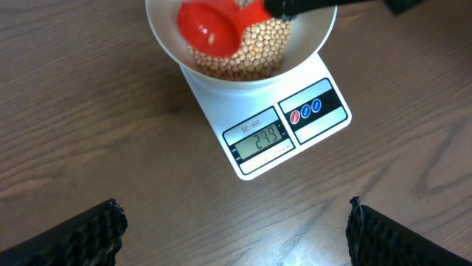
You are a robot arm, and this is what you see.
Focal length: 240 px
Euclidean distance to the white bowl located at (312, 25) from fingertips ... 0.21 metres.
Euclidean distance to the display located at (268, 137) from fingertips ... 0.18 metres.
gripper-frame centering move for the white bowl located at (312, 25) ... 0.07 metres to the right; 0.06 metres up.
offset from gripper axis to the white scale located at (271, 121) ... 0.04 metres to the right; 0.04 metres down.
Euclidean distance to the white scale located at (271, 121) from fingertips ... 0.19 metres.
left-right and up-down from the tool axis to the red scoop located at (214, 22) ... 0.02 metres to the left; 0.07 metres up.
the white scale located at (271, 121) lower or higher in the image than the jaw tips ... Higher.
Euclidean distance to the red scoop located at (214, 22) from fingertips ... 0.19 metres.
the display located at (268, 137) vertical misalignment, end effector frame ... 0.05 metres down.
